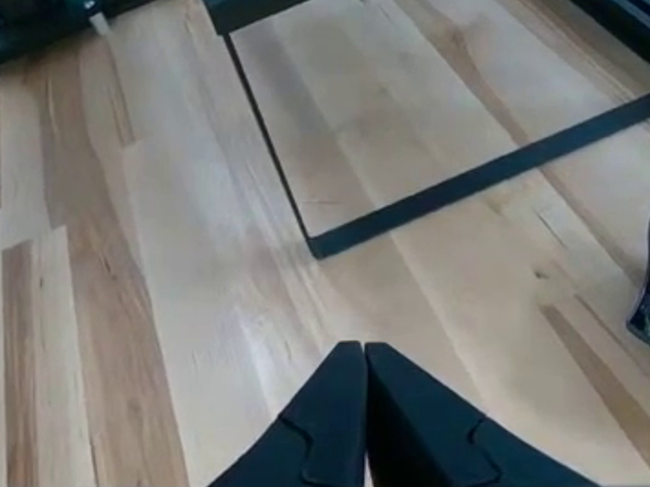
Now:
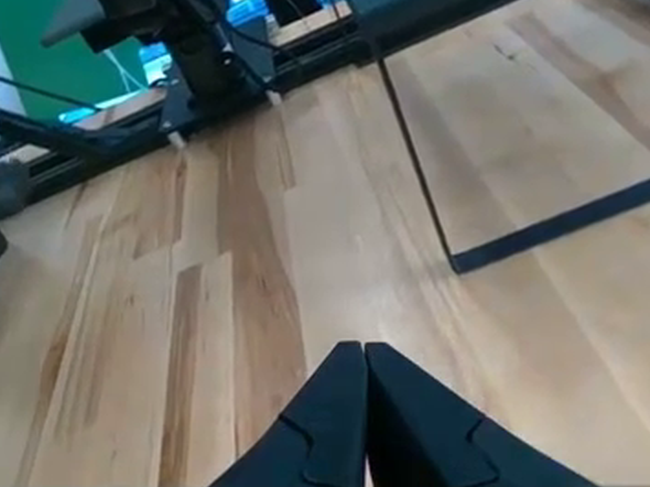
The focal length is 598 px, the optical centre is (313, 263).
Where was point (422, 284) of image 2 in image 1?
[281, 271]
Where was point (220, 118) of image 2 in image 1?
[35, 47]
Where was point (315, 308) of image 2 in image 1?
[168, 297]
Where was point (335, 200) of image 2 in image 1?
[182, 163]
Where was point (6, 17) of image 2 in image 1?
out of view
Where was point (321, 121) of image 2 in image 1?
[158, 59]
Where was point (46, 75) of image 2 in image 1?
out of view
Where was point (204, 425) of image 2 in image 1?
[54, 442]
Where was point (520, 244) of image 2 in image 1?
[379, 226]
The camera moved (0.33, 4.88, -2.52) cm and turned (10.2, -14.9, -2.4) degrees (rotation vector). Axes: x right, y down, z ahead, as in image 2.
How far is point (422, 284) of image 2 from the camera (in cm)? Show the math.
Match in image 1: (281, 271)
Lens distortion: small
Corrected for the turn = (281, 271) rotated by (-10.2, 14.9, 2.4) degrees = (437, 383)
Disparity in y = 383 − 284 = 99 px
Pixels from centre = 383 − 263 = 120 px
Depth = (focal length × move down − pixels from centre × move ahead) ÷ disparity = (598 × 4.88 − 120 × (-2.52)) ÷ 99 = (2918.24 − (-302.4)) ÷ 99 = 3220.64 ÷ 99 = 32.5 cm
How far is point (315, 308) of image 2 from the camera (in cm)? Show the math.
Match in image 1: (168, 297)
Lens distortion: small
Corrected for the turn = (168, 297) rotated by (-10.2, 14.9, 2.4) degrees = (321, 401)
Disparity in y = 401 − 308 = 93 px
Pixels from centre = 401 − 263 = 138 px
Depth = (focal length × move down − pixels from centre × move ahead) ÷ disparity = (598 × 4.88 − 138 × (-2.52)) ÷ 93 = (2918.24 − (-347.76)) ÷ 93 = 3266 ÷ 93 = 35.1 cm
